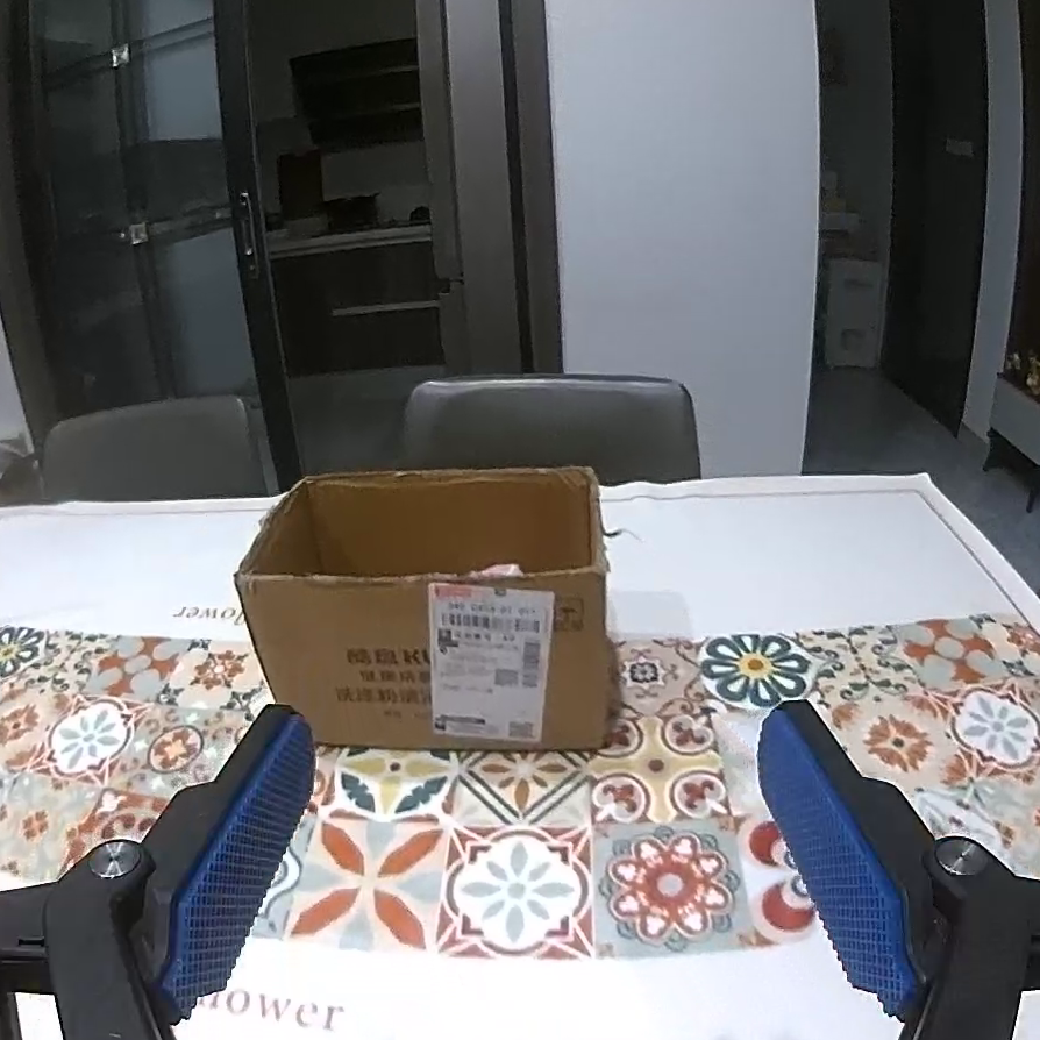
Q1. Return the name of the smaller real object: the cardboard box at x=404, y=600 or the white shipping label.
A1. The white shipping label.

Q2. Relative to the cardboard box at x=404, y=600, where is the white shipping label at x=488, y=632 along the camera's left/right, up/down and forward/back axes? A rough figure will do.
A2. Right by 5 cm; down by 2 cm; forward by 1 cm.

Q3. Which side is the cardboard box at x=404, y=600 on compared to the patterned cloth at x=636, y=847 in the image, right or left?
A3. Left.

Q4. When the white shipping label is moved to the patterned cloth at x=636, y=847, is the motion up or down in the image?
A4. Down.

